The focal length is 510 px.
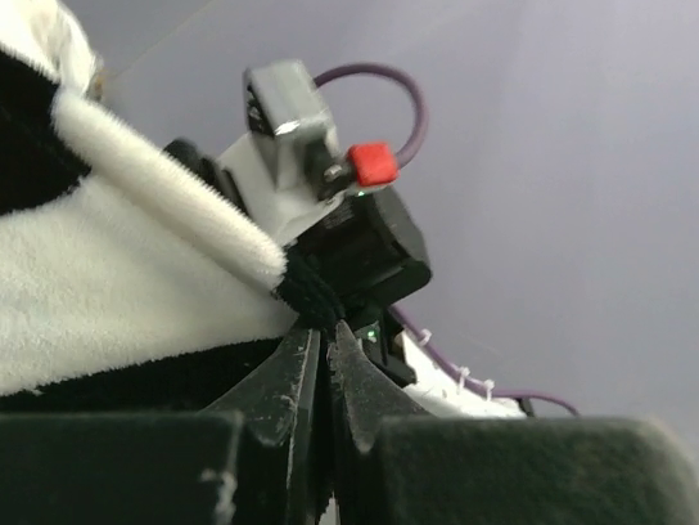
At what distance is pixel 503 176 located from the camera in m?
0.746

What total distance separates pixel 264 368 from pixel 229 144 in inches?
32.58

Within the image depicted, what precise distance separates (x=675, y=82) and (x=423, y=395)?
576 millimetres

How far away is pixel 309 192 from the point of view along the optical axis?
0.714ft

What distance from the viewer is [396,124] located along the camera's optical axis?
2.604 feet

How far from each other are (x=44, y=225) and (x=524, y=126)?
28.06 inches

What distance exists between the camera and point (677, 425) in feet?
2.362

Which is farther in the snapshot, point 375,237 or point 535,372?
point 535,372

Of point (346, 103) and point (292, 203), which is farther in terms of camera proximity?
point (346, 103)

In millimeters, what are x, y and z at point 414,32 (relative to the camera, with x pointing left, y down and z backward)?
(-98, -348, -763)

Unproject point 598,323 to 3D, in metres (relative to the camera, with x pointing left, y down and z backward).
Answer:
(-0.358, 0.088, -0.735)

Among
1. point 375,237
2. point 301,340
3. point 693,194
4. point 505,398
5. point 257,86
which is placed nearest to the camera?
point 301,340

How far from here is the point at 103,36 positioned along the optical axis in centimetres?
79.8

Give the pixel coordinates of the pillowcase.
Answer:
(84, 282)

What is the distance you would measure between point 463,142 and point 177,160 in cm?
60.6

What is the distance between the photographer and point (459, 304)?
78.9cm

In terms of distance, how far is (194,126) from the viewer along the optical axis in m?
0.885

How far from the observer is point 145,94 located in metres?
0.902
